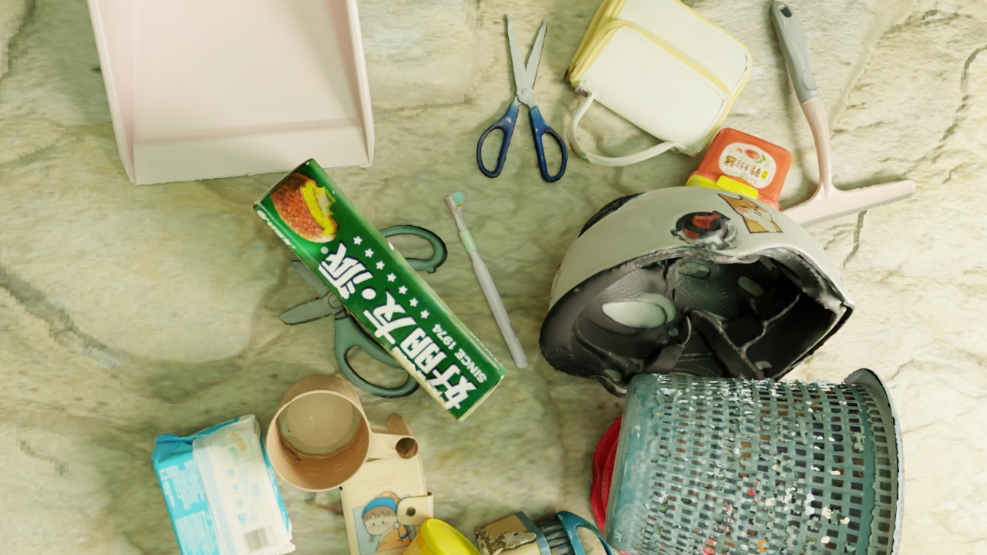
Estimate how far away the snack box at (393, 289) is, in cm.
61.1
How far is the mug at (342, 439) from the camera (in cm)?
63.0
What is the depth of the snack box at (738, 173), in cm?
72.0
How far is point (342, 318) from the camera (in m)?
0.668
